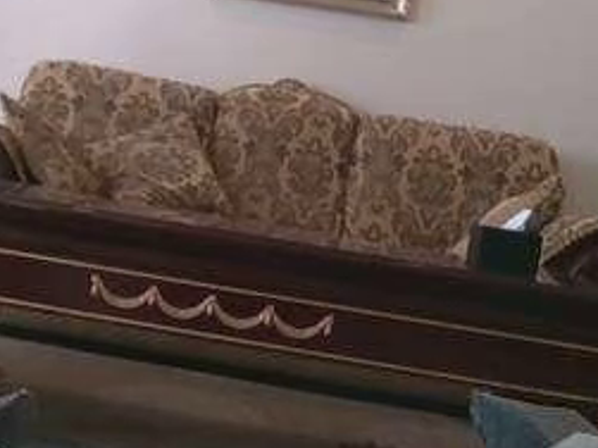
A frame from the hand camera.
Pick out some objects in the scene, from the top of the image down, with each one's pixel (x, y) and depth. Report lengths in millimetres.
patterned cushion: [82, 103]; 3555 mm
patterned cushion: [279, 151]; 3505 mm
patterned cushion: [165, 163]; 3321 mm
patterned cushion: [413, 184]; 3427 mm
black tissue box: [491, 249]; 1870 mm

